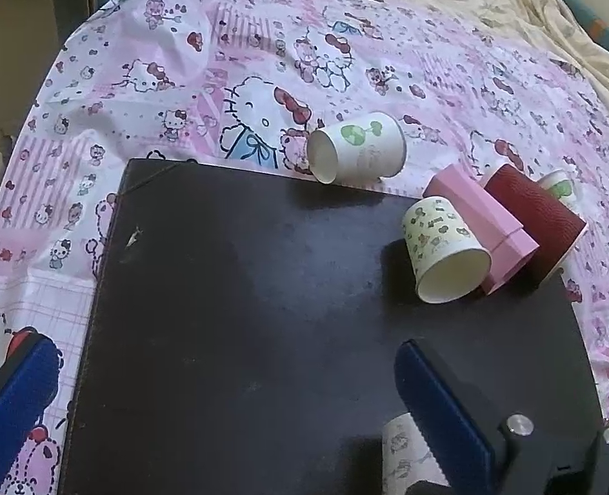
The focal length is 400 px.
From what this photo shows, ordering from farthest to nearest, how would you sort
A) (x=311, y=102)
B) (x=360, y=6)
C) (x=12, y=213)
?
(x=360, y=6) > (x=311, y=102) > (x=12, y=213)

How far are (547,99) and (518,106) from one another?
0.554 feet

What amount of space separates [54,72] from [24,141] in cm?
9.5

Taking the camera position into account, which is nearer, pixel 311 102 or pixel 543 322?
pixel 543 322

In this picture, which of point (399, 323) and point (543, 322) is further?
point (543, 322)

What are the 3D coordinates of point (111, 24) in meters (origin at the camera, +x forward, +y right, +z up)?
(0.373, -0.216, 0.264)

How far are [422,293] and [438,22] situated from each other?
2.417 feet

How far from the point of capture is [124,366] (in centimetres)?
22.8

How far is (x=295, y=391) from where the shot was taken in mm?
258

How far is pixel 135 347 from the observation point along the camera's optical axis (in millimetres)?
238

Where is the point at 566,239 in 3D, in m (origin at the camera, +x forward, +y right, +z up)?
(0.340, 0.270, 0.003)

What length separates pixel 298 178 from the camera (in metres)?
0.383

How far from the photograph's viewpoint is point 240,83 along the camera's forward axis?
0.417 metres

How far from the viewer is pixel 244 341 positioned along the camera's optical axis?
267mm

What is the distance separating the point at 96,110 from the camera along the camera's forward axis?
0.332 metres

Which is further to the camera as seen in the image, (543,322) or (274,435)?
(543,322)

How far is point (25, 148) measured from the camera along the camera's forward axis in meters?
0.303

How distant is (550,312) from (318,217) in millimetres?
286

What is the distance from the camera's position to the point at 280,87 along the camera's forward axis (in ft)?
1.459

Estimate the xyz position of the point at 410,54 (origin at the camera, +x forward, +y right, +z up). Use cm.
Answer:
(59.2, 18.9, 31.2)

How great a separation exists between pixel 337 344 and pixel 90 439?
182mm

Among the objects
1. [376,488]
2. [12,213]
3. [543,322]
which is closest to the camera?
[376,488]

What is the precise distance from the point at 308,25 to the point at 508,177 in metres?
0.380
